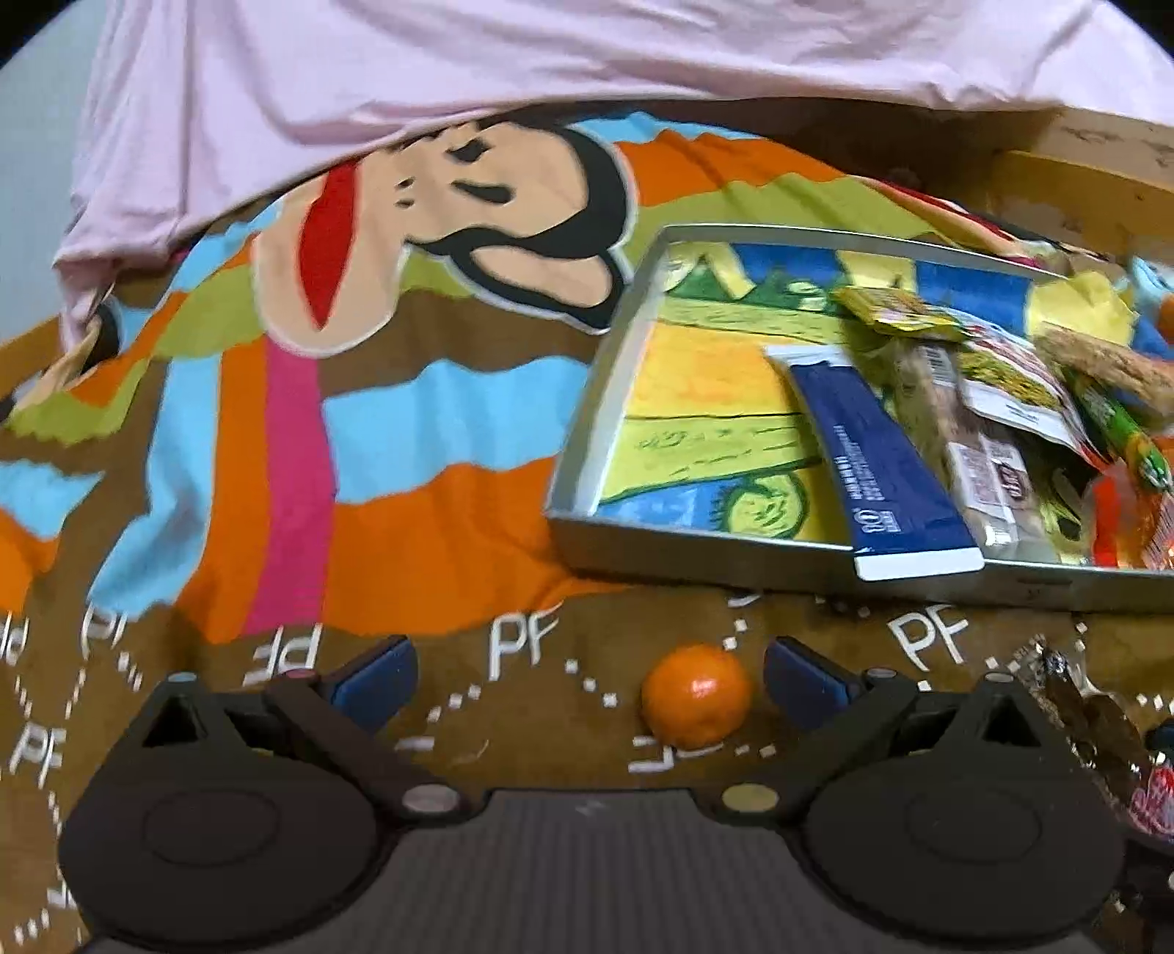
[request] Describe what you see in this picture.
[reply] A black gripper reaches over a colourful blanket with a cartoon monkey on it, with a small orange fruit between its fingers and a metal-edged tray of packaged items nearby.
[request] To grasp the small orange @ 695,696, what opening width is needed? Tell me briefly.
[reply] Approximately 34 millimetres.
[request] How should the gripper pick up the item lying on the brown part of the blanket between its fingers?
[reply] Close the fingers gently around its sides so it isn't squashed and doesn't roll away.
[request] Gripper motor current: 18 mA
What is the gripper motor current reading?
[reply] 18 mA
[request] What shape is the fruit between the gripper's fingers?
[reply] Round, like a ball
